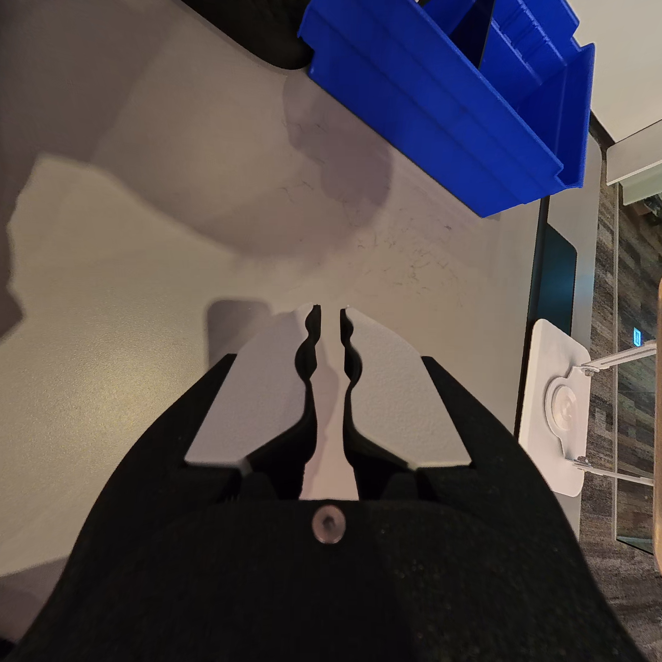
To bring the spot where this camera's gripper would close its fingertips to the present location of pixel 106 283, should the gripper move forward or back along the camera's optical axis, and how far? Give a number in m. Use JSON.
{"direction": "forward", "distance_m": 0.040}

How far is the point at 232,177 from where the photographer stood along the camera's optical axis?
226 millimetres

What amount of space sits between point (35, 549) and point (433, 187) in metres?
0.449

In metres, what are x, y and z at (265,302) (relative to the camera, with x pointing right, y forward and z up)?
(-0.054, 0.229, 0.024)

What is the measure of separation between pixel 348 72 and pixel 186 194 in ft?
0.609

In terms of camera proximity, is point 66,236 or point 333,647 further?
point 66,236

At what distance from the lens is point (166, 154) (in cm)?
20.6

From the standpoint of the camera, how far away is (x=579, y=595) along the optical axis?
4.4 cm

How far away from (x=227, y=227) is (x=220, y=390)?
18.0 centimetres

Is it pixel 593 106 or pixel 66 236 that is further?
pixel 593 106

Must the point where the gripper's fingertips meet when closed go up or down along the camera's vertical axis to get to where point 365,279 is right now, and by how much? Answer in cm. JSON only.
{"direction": "up", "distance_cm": 4.1}

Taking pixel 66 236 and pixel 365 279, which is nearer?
pixel 66 236

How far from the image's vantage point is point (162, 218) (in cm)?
20.1

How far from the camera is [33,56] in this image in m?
0.177

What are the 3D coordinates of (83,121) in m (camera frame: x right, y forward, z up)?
(-0.165, 0.185, 0.140)

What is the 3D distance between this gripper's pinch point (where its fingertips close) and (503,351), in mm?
316

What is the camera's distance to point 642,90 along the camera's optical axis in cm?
211.3

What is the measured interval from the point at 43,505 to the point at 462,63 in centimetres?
40.8

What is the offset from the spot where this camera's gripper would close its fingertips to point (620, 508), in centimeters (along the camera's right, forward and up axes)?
(201.8, 179.1, -124.3)

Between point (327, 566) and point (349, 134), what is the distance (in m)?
0.338

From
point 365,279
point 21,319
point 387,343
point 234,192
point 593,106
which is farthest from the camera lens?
point 593,106

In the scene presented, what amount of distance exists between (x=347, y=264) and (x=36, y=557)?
0.939 ft

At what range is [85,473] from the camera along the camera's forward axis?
0.169 m

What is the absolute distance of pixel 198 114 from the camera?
0.219 metres

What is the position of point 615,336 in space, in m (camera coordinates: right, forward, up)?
(2.254, 2.202, -0.042)

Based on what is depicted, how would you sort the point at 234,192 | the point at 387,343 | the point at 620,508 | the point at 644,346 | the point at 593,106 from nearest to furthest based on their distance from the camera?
the point at 387,343 < the point at 234,192 < the point at 644,346 < the point at 620,508 < the point at 593,106

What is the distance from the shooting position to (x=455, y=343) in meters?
0.324
